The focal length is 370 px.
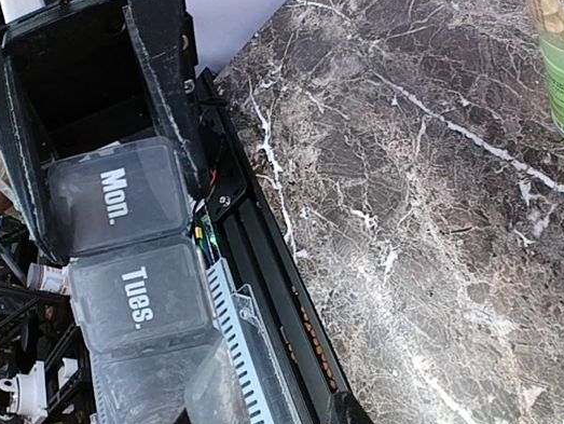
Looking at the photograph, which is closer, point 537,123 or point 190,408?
point 190,408

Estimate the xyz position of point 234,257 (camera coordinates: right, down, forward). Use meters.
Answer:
(-0.054, 0.052, 0.417)

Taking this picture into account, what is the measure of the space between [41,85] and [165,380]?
0.118m

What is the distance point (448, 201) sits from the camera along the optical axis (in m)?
0.273

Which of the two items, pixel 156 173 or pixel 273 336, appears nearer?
pixel 156 173

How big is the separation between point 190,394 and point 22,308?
3.403 metres

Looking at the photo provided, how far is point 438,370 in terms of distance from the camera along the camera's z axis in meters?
0.237

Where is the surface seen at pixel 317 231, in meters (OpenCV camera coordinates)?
(0.034, 0.018, 0.352)

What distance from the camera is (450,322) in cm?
24.4

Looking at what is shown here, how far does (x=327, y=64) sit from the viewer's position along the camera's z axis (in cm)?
41.1

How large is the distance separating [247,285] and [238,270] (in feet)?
0.086

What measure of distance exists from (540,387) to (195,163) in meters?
0.249

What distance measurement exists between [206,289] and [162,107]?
2.12 inches

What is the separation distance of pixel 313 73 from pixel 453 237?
263 millimetres

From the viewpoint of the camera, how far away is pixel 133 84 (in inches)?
5.66

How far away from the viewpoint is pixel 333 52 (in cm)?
41.0

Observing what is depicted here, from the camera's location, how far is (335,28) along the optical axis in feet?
1.382

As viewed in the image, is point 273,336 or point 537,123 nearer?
point 537,123

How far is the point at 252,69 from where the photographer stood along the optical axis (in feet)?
1.685

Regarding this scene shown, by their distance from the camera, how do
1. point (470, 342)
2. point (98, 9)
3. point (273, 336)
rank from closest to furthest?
point (98, 9) < point (470, 342) < point (273, 336)

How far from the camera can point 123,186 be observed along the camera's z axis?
0.095 metres

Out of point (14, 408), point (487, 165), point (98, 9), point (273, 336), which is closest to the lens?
point (98, 9)

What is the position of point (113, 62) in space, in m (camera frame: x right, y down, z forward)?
(-0.067, -0.061, 0.130)
